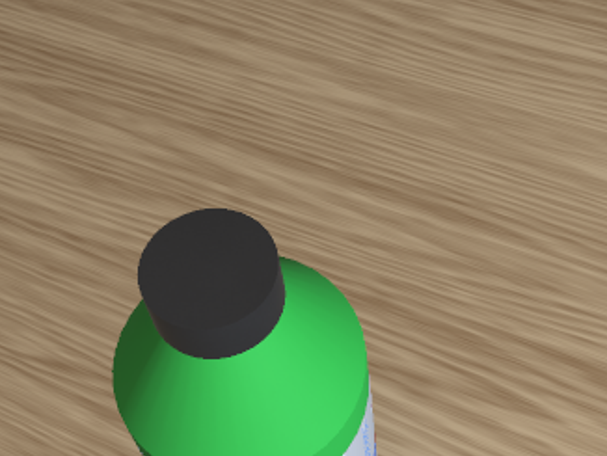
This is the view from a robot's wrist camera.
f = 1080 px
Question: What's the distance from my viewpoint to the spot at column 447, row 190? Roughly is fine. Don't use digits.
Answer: Forty centimetres

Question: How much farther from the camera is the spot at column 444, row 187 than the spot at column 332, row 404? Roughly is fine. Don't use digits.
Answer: Sixteen centimetres

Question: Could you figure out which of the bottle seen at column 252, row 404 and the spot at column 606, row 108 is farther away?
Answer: The spot at column 606, row 108

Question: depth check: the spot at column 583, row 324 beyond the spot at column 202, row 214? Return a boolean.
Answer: True

